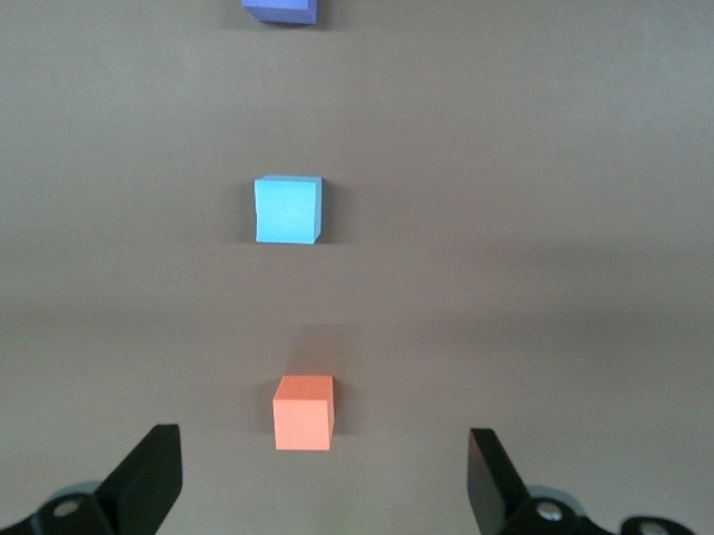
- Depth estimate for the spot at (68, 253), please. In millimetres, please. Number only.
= 558
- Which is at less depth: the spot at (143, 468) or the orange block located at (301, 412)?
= spot at (143, 468)
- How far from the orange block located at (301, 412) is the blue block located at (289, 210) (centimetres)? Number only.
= 22.3
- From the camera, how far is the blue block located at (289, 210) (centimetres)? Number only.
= 46.8
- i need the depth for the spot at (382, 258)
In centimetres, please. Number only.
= 54.7
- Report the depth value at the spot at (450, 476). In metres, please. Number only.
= 0.618
